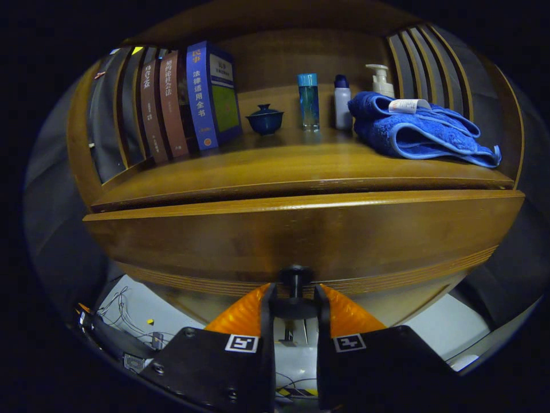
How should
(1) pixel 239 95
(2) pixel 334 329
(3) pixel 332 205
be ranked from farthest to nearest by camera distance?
(1) pixel 239 95
(3) pixel 332 205
(2) pixel 334 329

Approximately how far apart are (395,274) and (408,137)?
0.148 meters

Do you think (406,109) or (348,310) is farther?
(406,109)

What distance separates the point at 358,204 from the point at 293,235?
0.143ft

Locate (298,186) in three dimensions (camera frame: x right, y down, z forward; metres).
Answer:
(0.015, -0.014, 0.117)

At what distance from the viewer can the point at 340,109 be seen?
32.2 cm

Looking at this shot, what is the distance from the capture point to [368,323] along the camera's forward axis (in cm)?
6.8

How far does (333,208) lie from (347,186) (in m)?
0.026

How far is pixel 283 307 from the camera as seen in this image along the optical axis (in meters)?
0.102

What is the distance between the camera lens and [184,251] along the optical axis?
0.131 metres

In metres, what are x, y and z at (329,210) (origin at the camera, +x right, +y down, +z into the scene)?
(0.029, 0.002, 0.098)

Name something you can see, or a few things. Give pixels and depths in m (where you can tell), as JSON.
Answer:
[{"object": "blue cap", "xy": [341, 80], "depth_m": 0.283}, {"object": "turquoise bottle", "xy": [308, 101]}, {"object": "dark blue lidded cup", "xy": [264, 119], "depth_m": 0.341}, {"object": "royal-blue towel", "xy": [419, 133], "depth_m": 0.131}, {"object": "cream pump bottle", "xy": [381, 80]}, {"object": "books", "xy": [173, 105], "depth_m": 0.265}]

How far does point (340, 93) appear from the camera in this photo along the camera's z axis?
0.302 meters

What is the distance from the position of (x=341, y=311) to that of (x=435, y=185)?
0.119 metres

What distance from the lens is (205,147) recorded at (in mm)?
324

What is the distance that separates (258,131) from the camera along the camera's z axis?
362mm

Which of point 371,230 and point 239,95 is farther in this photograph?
point 239,95

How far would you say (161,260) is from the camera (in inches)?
5.69
